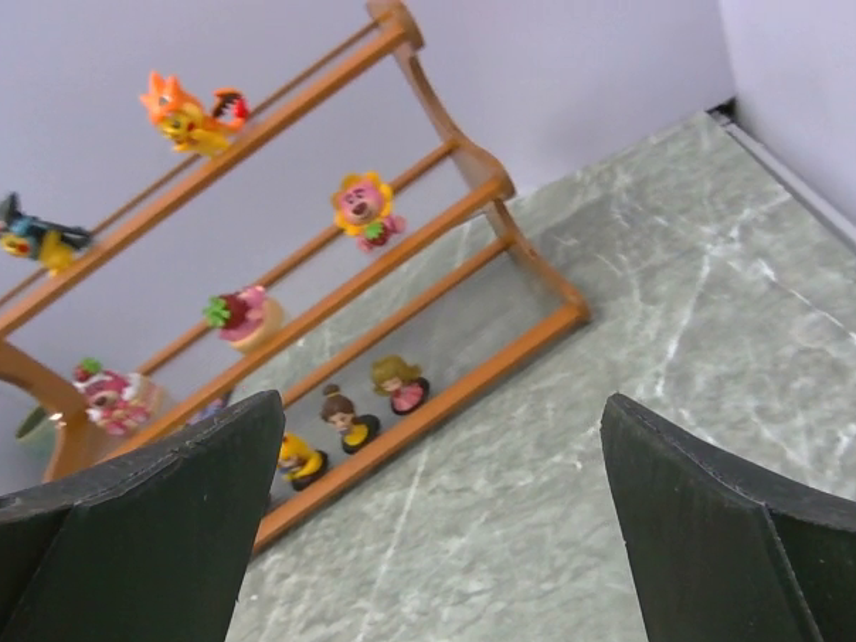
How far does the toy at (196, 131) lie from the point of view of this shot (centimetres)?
Approx. 42.6 centimeters
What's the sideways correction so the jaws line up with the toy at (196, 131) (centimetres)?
19.9 centimeters left
